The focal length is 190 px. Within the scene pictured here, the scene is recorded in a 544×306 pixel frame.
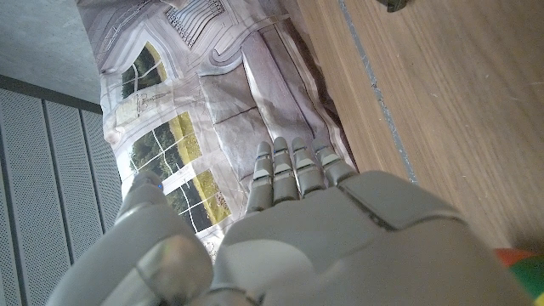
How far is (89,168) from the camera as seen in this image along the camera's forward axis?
4.228 ft

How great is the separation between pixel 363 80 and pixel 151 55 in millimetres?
771

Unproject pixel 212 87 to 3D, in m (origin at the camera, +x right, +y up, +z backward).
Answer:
(-0.184, 0.214, -0.637)

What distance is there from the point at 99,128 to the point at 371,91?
182.1 cm

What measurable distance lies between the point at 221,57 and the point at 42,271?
1.300 meters

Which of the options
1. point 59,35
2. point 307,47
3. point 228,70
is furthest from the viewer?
point 59,35

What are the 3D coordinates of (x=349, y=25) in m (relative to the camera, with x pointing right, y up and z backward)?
(0.134, 0.198, -0.311)

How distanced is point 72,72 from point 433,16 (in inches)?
66.97

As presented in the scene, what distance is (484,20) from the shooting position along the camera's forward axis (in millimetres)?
134

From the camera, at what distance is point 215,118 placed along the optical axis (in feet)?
1.987

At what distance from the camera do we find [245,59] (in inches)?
24.49

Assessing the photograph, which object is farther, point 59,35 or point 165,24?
point 59,35

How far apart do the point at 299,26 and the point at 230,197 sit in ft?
1.782

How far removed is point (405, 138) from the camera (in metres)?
0.273

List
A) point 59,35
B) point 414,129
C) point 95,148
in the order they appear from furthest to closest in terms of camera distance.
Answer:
point 95,148, point 59,35, point 414,129

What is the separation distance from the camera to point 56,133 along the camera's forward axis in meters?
1.178

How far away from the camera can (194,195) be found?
0.606 metres

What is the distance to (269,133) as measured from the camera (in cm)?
59.7

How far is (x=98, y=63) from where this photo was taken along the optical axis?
0.783 meters

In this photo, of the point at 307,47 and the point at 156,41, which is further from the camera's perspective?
the point at 156,41

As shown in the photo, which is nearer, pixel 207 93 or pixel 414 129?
pixel 414 129

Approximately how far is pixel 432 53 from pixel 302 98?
0.410 m

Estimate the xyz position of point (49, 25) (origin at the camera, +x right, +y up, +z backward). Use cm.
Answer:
(-102.4, 57.1, -89.6)
